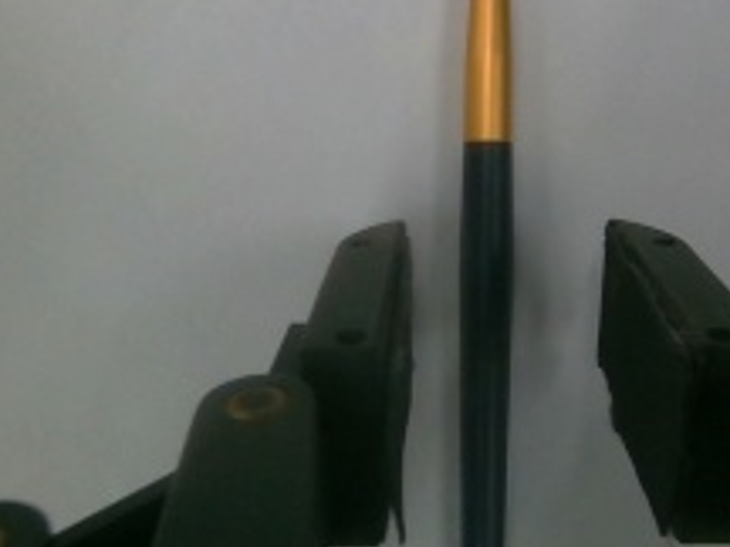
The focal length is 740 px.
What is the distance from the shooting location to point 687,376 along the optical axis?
6.9cm

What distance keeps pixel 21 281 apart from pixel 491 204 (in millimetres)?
73

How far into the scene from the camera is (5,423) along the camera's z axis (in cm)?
11.9

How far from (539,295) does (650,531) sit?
0.043 m

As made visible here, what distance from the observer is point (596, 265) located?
115 millimetres

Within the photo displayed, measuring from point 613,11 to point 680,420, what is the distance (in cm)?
7.1

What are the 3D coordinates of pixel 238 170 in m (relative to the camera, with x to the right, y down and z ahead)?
(-0.019, -0.016, 0.116)

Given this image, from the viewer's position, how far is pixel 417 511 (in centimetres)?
11.3

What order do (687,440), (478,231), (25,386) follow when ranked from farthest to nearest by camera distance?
(25,386)
(478,231)
(687,440)

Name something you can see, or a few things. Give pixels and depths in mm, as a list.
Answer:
- brush (488,251): 99 mm

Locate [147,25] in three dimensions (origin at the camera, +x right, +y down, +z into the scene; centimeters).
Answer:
(-3.3, -3.8, 11.4)

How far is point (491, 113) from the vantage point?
0.108 m

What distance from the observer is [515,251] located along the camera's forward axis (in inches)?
4.54

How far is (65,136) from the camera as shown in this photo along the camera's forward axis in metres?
0.116

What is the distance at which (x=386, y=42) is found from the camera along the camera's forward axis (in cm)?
11.4

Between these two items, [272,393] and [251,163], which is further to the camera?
[251,163]

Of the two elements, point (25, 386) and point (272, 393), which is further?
point (25, 386)
